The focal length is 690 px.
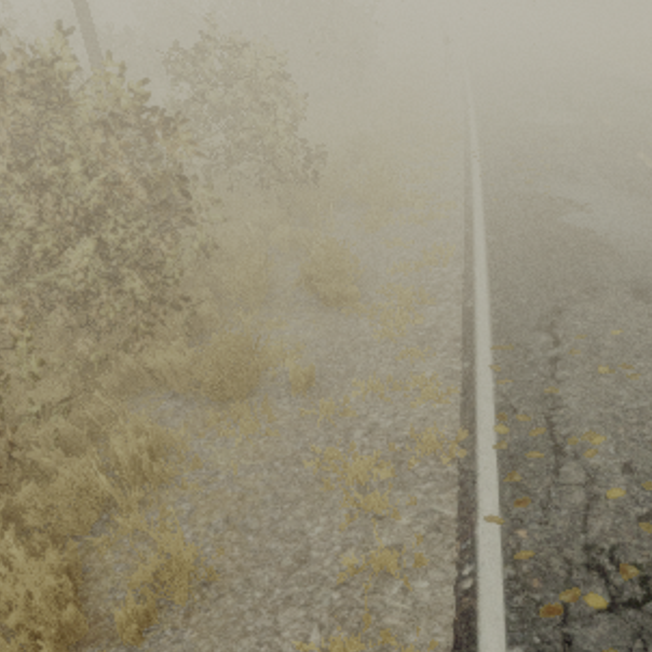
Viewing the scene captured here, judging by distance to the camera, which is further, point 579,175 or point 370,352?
point 579,175

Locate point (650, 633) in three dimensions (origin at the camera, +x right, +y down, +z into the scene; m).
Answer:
(1.97, 1.85, 3.71)

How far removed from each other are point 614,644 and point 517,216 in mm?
9189

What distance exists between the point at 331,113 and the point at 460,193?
896 centimetres

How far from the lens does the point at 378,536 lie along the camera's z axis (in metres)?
5.18

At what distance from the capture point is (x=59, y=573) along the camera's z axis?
4992 millimetres

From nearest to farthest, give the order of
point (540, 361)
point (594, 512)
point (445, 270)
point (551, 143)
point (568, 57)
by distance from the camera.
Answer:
point (594, 512), point (540, 361), point (445, 270), point (551, 143), point (568, 57)

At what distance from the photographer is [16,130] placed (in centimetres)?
948

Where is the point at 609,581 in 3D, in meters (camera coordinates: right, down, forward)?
(1.88, 1.69, 4.15)

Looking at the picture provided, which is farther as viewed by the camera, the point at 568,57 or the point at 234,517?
the point at 568,57

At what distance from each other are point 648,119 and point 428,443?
54.5ft

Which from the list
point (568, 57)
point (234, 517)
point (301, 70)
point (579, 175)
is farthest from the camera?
point (568, 57)

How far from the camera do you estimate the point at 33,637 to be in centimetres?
451

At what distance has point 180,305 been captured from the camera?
9.20 meters

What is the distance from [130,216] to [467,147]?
11.4m

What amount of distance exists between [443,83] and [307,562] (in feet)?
96.5

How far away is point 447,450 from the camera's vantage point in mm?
6078

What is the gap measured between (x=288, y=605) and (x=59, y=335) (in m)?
4.86

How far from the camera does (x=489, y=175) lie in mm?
14868

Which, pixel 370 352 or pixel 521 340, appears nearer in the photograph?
pixel 521 340
